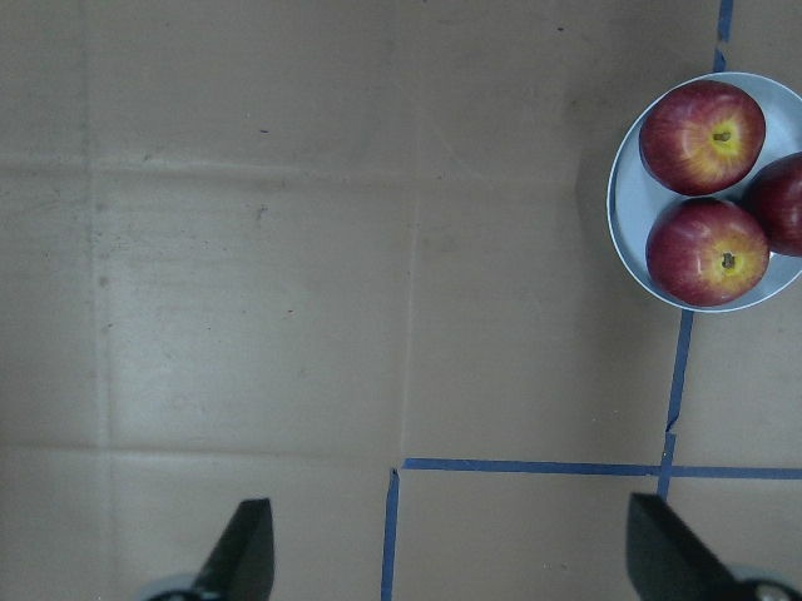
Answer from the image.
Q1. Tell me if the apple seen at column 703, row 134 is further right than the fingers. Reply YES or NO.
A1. YES

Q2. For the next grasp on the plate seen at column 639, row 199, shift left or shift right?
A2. Pretty sure it's right.

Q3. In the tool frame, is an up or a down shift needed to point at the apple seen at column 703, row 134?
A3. Go up.

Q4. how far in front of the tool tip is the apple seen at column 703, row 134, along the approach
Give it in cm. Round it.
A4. Still 24 centimeters.

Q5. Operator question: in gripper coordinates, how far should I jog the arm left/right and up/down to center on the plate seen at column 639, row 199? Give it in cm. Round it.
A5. The gripper should go 17 centimeters right and 11 centimeters up.

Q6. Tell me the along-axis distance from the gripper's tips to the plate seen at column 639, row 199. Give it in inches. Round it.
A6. Still 12 inches.

